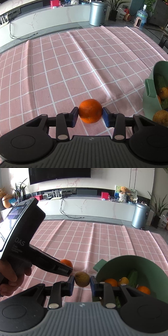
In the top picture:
### I'm wondering how far the pink checked counter near column 65, row 64 is from pixel column 154, row 38.
2.036 metres

### In this picture, how far from the camera is the pink checked counter near column 65, row 64?
0.251 metres

### Check which of pixel column 76, row 82 and pixel column 106, row 138 is farther from the camera.
pixel column 76, row 82

### does pixel column 125, row 29 exceed 1 metre in distance from the camera
True or false?
false

